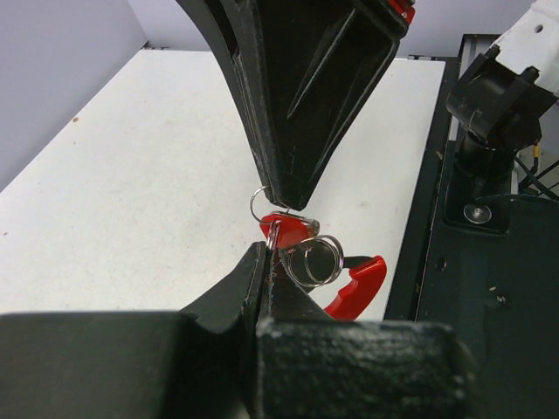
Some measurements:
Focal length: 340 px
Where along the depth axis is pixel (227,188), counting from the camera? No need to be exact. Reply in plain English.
52 cm, roughly.

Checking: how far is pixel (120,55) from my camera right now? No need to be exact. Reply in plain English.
Looks like 81 cm.

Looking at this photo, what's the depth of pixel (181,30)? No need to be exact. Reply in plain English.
82 cm.

